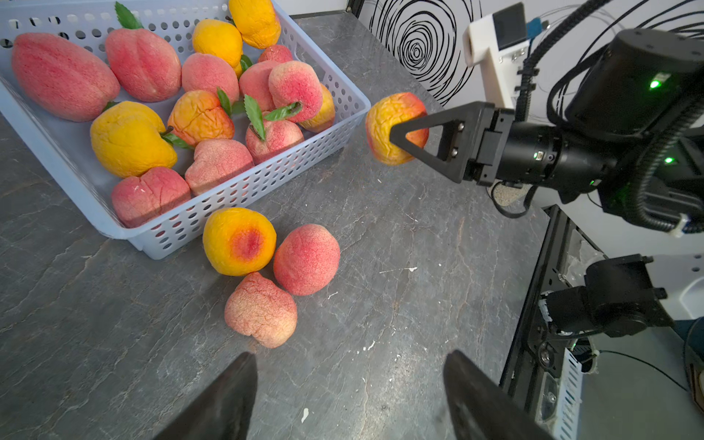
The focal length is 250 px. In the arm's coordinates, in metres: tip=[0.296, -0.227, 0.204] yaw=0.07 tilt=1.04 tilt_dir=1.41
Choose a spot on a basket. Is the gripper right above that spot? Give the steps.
Basket: at (81, 20)
Where the gripper would land: (277, 370)
Error right in the image: about -0.260 m
Error up in the image: about 0.305 m
Image right, in the arm's axes = (cos(yaw), sin(yaw)) = (cos(0.07), sin(0.07)) = (0.998, 0.070)
Image up, in the arm's axes = (-sin(yaw), cos(yaw)) = (-0.070, 0.998)
Move = error right * image right + error up * image up = -0.260 * (0.998, 0.070) + 0.305 * (-0.070, 0.998) = (-0.281, 0.286) m
New position = tip + move = (0.296, -0.227) + (-0.281, 0.286) = (0.015, 0.059) m
Distance to move = sqrt((-0.281)^2 + 0.286^2) = 0.401 m
Lined up (within 0.02 m)? 0.401 >= 0.02, so no
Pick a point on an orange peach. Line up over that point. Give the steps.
Orange peach: at (260, 307)
Where the gripper would land: (277, 370)
Error right in the image: about -0.029 m
Error up in the image: about 0.045 m
Image right, in the arm's axes = (cos(yaw), sin(yaw)) = (cos(0.07), sin(0.07)) = (0.998, 0.070)
Image up, in the arm's axes = (-sin(yaw), cos(yaw)) = (-0.070, 0.998)
Move = error right * image right + error up * image up = -0.029 * (0.998, 0.070) + 0.045 * (-0.070, 0.998) = (-0.032, 0.043) m
New position = tip + move = (0.296, -0.227) + (-0.032, 0.043) = (0.264, -0.184) m
Distance to move = sqrt((-0.032)^2 + 0.043^2) = 0.054 m
Already lined up (within 0.02 m)? 0.054 >= 0.02, so no
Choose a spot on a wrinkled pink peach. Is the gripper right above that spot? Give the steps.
Wrinkled pink peach: at (206, 72)
Where the gripper would land: (277, 370)
Error right in the image: about -0.137 m
Error up in the image: about 0.293 m
Image right, in the arm's axes = (cos(yaw), sin(yaw)) = (cos(0.07), sin(0.07)) = (0.998, 0.070)
Image up, in the arm's axes = (-sin(yaw), cos(yaw)) = (-0.070, 0.998)
Move = error right * image right + error up * image up = -0.137 * (0.998, 0.070) + 0.293 * (-0.070, 0.998) = (-0.157, 0.283) m
New position = tip + move = (0.296, -0.227) + (-0.157, 0.283) = (0.139, 0.056) m
Distance to move = sqrt((-0.157)^2 + 0.283^2) = 0.324 m
Lined up (within 0.02 m)? 0.324 >= 0.02, so no
